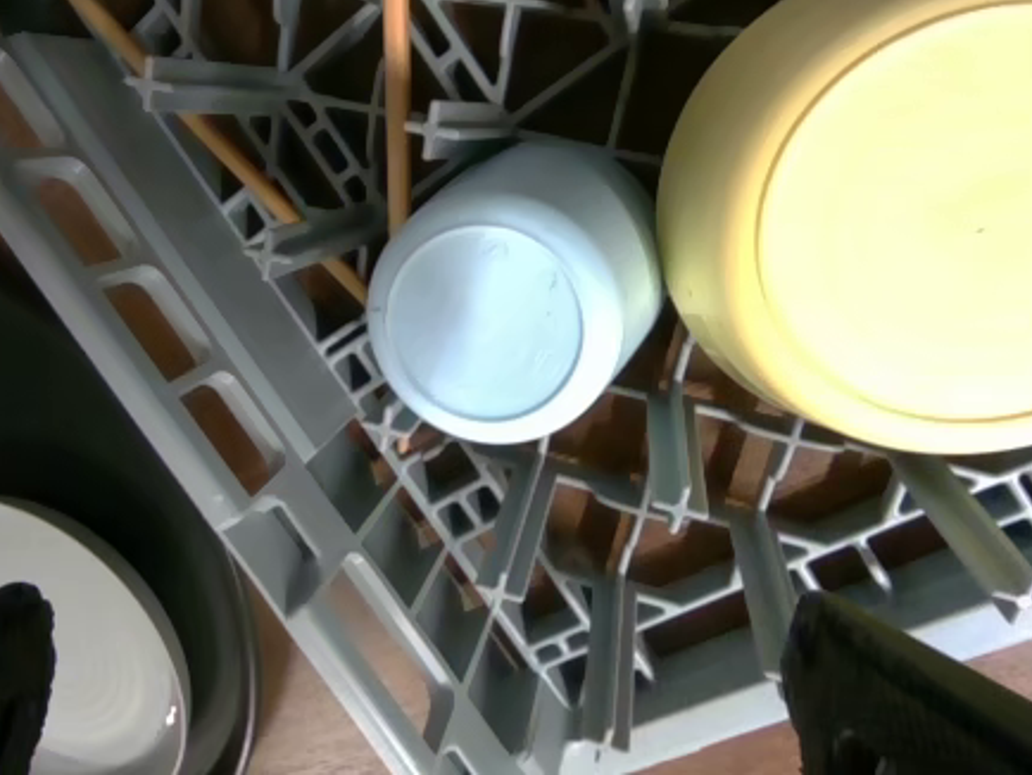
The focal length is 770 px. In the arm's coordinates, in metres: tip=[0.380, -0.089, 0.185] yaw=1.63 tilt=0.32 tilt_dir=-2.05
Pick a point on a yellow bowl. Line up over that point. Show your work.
Yellow bowl: pixel (947, 184)
Spot straight below the gripper: (517, 404)
Offset right in the image ≈ 0.081 m
Offset up in the image ≈ 0.049 m
Image right, in the arm's axes = (cos(yaw), sin(yaw)) = (cos(1.63), sin(1.63)) = (-0.059, 0.998)
Image up, in the arm's axes = (-sin(yaw), cos(yaw)) = (-0.998, -0.059)
Move = offset right × image right + offset up × image up = 0.081 × (-0.059, 0.998) + 0.049 × (-0.998, -0.059) = (-0.054, 0.078) m
Goal = tip + move = (0.380, -0.089) + (-0.054, 0.078) = (0.326, -0.011) m
Distance to move = √((-0.054)² + 0.078²) = 0.095 m
Lined up to begin with (within 0.02 m)? 0.095 ≥ 0.02, so no
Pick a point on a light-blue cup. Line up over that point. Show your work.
Light-blue cup: pixel (505, 312)
Spot straight below the gripper: (517, 404)
Offset right in the image ≈ -0.004 m
Offset up in the image ≈ 0.021 m
Image right, in the arm's axes = (cos(yaw), sin(yaw)) = (cos(1.63), sin(1.63)) = (-0.059, 0.998)
Image up, in the arm's axes = (-sin(yaw), cos(yaw)) = (-0.998, -0.059)
Move = offset right × image right + offset up × image up = -0.004 × (-0.059, 0.998) + 0.021 × (-0.998, -0.059) = (-0.021, -0.005) m
Goal = tip + move = (0.380, -0.089) + (-0.021, -0.005) = (0.359, -0.094) m
Distance to move = √((-0.021)² + (-0.005)²) = 0.022 m
Lined up to begin with (within 0.02 m)? 0.022 ≥ 0.02, so no
